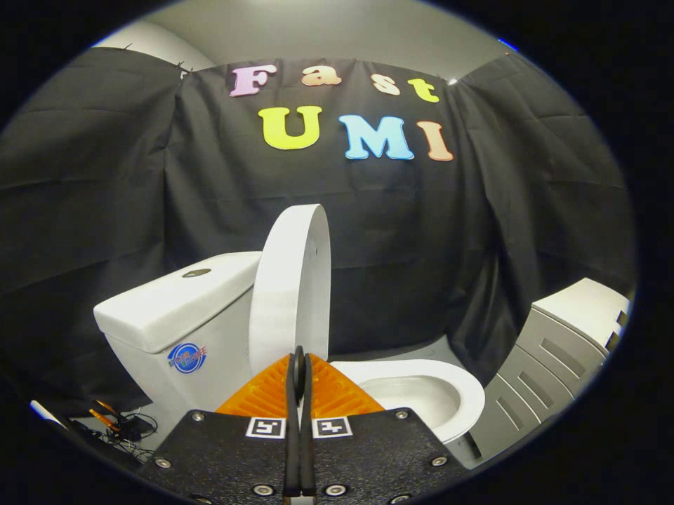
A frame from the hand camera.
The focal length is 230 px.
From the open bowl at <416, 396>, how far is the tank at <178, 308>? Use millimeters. The 3D distance between the open bowl at <416, 396> and the tank at <178, 308> comes to 520 millimeters.
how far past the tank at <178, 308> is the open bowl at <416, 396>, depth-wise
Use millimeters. The depth of the open bowl at <416, 396> exceeds that of the tank at <178, 308> by 221 millimeters.
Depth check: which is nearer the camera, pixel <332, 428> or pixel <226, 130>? Of pixel <332, 428> and pixel <226, 130>, the camera is closer to pixel <332, 428>.
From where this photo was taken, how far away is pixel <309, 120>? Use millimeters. From the lens, pixel <309, 120> is about 886 millimeters away.
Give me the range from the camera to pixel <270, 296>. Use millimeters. Pixel <270, 296> is at a depth of 143 millimeters.
